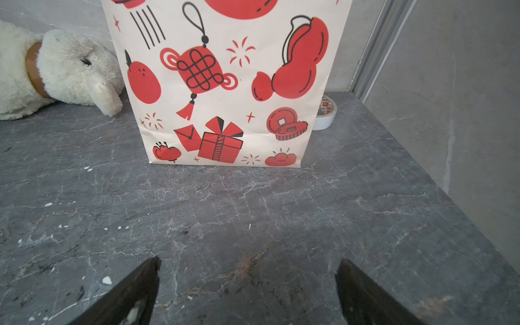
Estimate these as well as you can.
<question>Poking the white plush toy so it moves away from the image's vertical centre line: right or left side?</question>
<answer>right</answer>
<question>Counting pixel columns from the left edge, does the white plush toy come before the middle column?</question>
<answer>yes</answer>
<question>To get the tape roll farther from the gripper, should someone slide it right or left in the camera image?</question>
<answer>right</answer>
